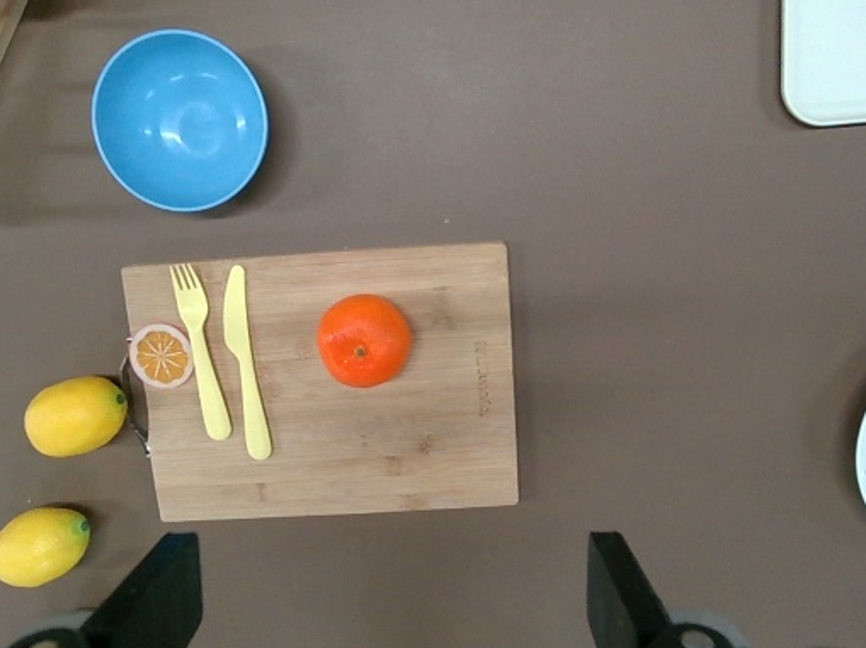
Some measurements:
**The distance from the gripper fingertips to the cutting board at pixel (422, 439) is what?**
42.5cm

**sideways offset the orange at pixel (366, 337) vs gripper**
4.5cm left

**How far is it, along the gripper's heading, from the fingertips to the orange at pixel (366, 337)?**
34.8cm

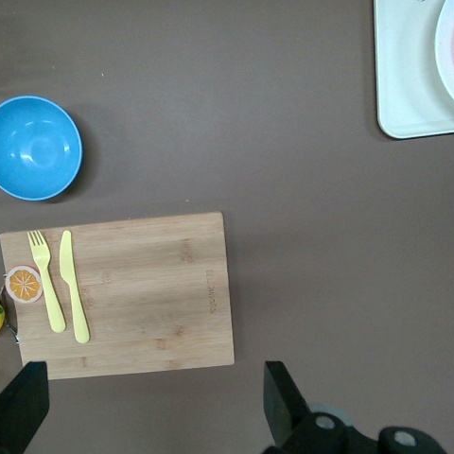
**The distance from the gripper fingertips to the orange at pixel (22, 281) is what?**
44.2cm

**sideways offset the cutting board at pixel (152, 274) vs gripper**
3.1cm left

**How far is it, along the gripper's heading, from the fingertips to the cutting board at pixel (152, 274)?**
37.8cm

